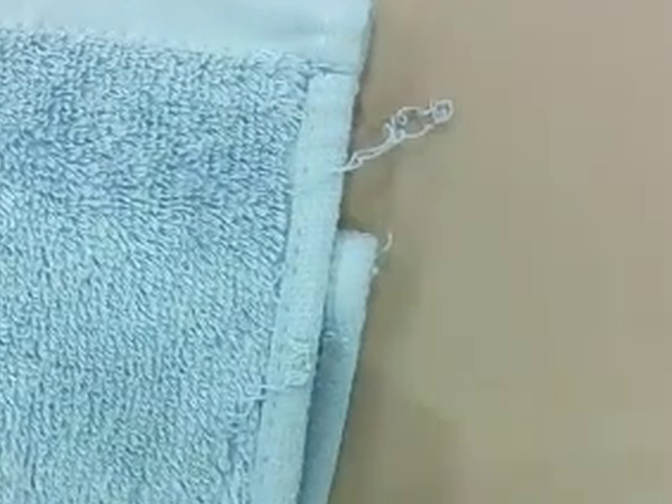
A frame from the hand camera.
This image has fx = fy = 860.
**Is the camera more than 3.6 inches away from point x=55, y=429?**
Yes

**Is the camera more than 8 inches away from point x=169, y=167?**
No

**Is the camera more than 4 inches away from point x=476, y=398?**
Yes

